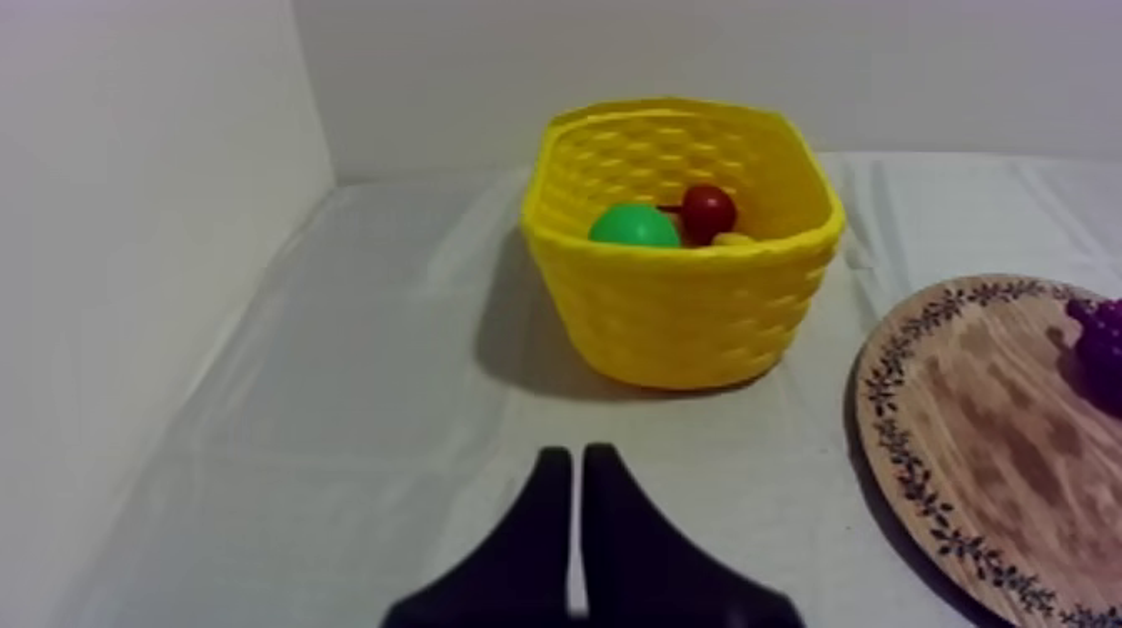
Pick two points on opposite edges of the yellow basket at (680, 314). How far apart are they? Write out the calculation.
True size ≈ 17.3 cm
Opposite edges: (521, 222), (825, 265)
Size in the image = sqrt((825 - 521)^2 + (265 - 222)^2) = 307 px
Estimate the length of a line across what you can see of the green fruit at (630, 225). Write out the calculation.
True size ≈ 5.8 cm
Opposite edges: (593, 225), (673, 225)
Size in the image = 673 - 593 = 80 px
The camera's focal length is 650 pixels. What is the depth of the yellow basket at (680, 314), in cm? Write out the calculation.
Depth = focal length * true size / size in the image = 650 * 17.3 / 307 = 36.6 cm
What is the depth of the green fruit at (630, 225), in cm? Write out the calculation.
Depth = focal length * true size / size in the image = 650 * 5.8 / 80 = 47.1 cm
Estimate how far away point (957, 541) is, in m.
0.272
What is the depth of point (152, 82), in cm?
41.5
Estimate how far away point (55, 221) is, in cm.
32.6
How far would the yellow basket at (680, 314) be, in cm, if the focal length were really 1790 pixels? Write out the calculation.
Depth = focal length * true size / size in the image = 1790 * 17.3 / 307 = 100.9 cm
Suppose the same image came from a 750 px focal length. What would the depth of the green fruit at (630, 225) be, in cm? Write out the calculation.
Depth = focal length * true size / size in the image = 750 * 5.8 / 80 = 54.4 cm
